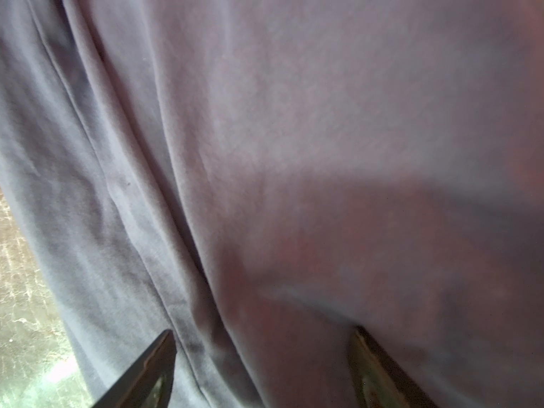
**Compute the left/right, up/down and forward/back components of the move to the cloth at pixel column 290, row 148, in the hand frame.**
To get to the cloth at pixel column 290, row 148: 0.011 m right, 0.067 m up and 0.027 m forward.

